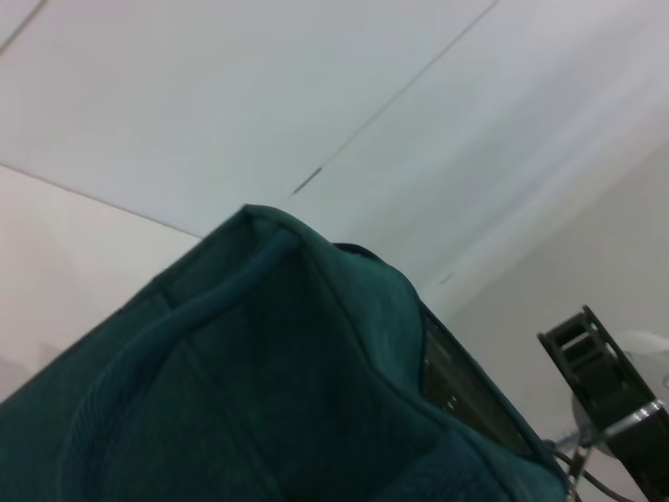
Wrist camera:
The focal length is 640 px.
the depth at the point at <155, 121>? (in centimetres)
About 51.9 cm.
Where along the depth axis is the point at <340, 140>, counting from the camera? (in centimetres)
70.3 cm or so.
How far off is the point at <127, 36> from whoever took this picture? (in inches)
The camera is 17.4 in from the point at <127, 36>.
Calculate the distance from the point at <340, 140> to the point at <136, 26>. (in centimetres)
Close to 30.1 cm.
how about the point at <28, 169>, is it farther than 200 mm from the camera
Yes.
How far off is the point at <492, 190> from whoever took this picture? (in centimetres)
Roughly 110.5 cm from the viewpoint.
